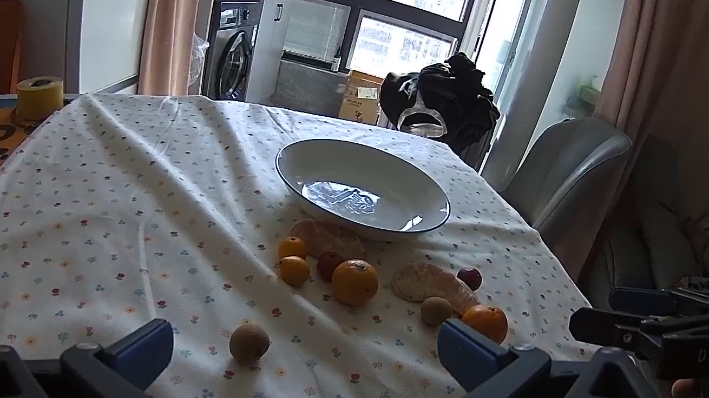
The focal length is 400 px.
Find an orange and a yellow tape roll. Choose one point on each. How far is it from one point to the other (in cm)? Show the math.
Orange: pixel (355, 279), depth ~ 32.6 cm
Yellow tape roll: pixel (39, 96), depth ~ 49.3 cm
Difference across the image ~ 50.9 cm
Depth difference = 49.3 - 32.6 = 16.7 cm
Total distance = sqrt(difference across the image**2 + depth difference**2) = sqrt(50.9**2 + 16.7**2) = 53.6 cm
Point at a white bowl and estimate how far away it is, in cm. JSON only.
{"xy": [361, 186], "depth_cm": 51.2}
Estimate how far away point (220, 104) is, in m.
0.650
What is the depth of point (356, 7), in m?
2.685
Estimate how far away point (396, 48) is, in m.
2.827
